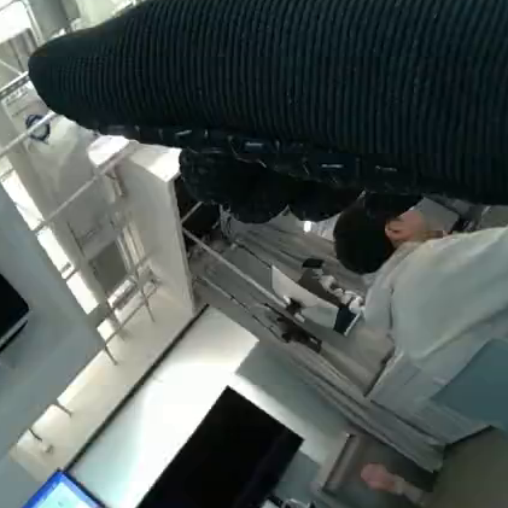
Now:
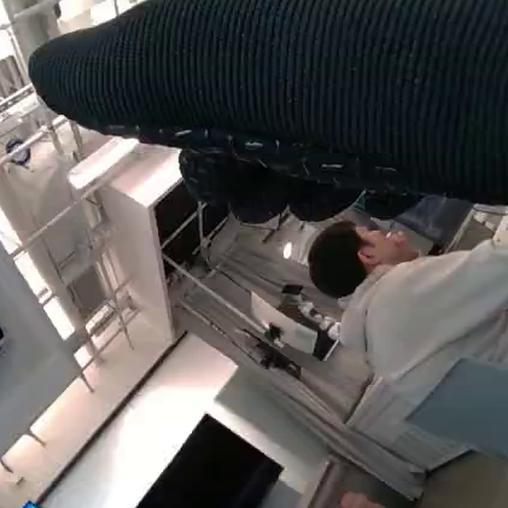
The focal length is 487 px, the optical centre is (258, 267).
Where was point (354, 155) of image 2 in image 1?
on the gripper
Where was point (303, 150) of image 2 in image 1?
on the gripper
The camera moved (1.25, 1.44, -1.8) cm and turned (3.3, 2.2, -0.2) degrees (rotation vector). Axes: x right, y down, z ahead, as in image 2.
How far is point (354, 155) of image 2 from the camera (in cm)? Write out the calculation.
In image 1: it moves with the camera, so can't triangulate
Depth: about 7.0 cm
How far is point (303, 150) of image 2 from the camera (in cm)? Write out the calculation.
In image 1: it moves with the camera, so can't triangulate
Depth: about 7.4 cm
